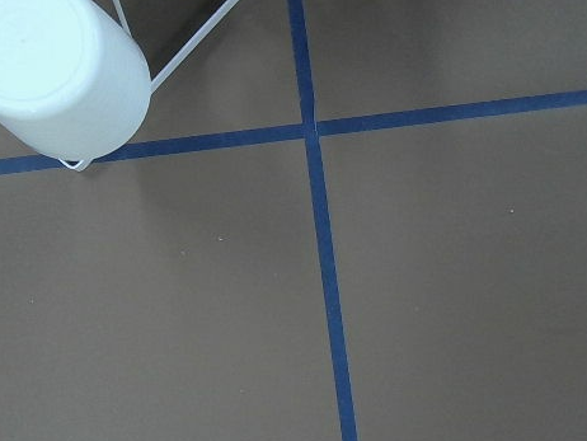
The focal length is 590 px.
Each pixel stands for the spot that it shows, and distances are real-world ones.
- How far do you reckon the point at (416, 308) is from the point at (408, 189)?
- 7.8 cm
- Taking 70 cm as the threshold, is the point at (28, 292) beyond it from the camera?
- no
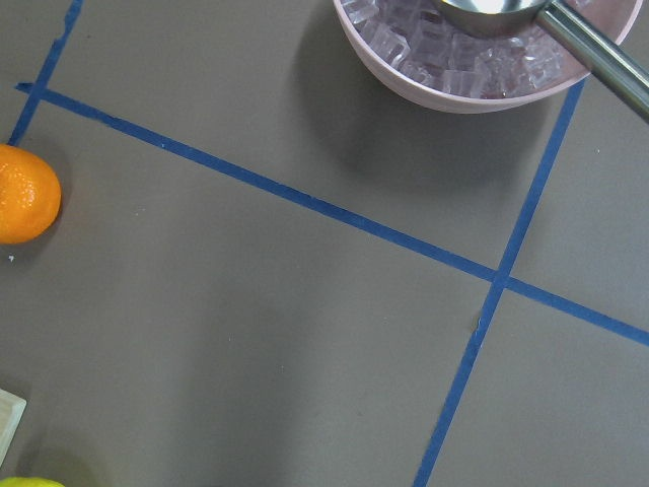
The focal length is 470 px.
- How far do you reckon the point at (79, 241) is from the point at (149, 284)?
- 6.6 cm
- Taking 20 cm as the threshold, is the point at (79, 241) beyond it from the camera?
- yes
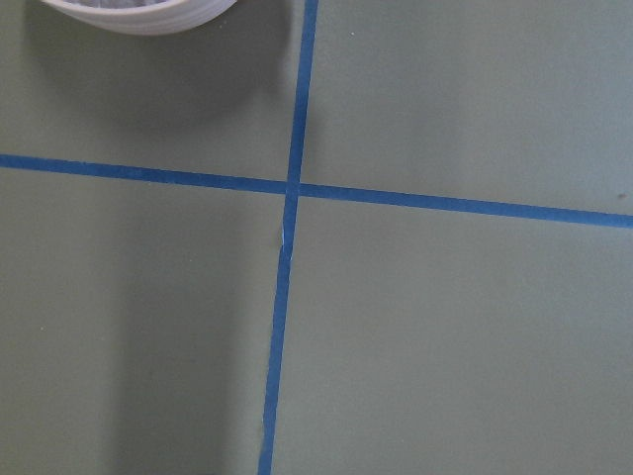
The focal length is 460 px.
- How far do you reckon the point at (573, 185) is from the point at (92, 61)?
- 38.4 cm
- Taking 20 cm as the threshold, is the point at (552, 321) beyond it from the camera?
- yes
